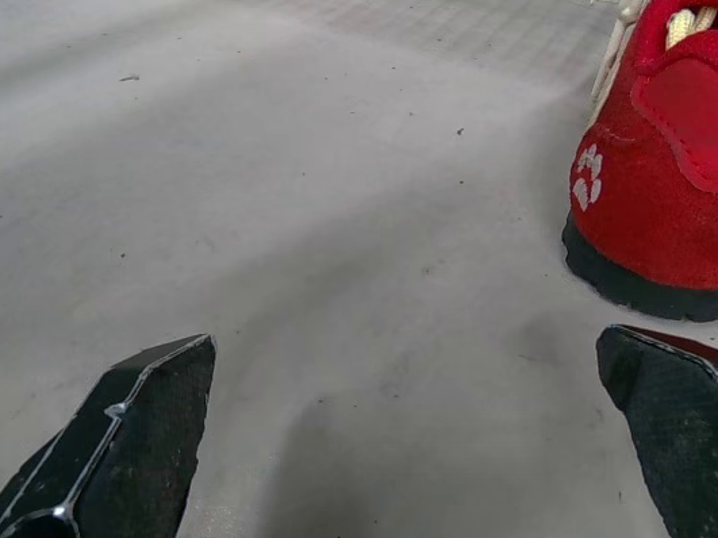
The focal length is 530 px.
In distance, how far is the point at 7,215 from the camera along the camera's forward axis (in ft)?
0.57

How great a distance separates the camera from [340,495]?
10.6cm

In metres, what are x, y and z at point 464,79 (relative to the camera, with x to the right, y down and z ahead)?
(0.044, -0.079, 0.223)

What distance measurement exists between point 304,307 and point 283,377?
2.2cm

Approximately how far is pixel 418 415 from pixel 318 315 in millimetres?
38

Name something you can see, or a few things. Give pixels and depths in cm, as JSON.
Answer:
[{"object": "red shoe", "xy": [691, 166], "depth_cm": 11.4}]

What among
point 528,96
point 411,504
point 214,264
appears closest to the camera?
point 411,504

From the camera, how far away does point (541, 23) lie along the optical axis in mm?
255

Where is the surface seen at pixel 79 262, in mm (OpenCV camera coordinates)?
(-83, -2, 157)

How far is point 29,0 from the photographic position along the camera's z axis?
0.983ft

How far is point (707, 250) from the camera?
0.12 meters

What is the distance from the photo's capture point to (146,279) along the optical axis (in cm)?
15.1

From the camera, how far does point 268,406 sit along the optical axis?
12.1 centimetres

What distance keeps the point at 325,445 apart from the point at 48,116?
0.18 meters

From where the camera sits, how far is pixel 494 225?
160 millimetres

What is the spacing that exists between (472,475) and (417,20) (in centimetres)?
22.7

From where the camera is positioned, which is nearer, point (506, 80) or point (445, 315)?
point (445, 315)
